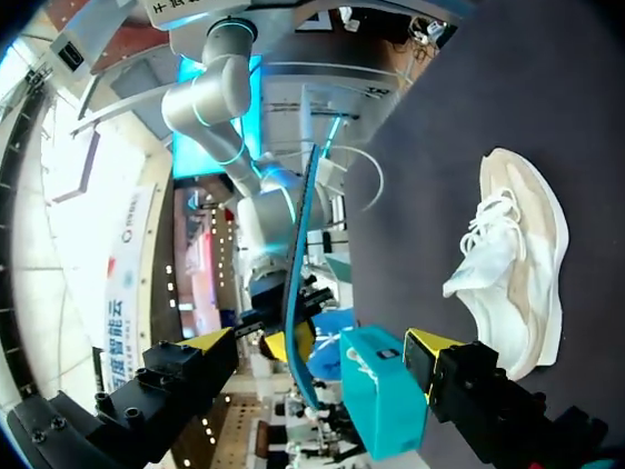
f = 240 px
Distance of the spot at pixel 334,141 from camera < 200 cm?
no
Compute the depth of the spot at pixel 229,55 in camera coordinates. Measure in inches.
14.3 in
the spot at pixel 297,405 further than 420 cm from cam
yes
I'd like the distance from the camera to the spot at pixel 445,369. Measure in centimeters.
6.3 cm
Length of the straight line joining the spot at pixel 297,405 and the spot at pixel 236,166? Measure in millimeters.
7203 mm
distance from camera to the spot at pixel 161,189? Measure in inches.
210.4 in
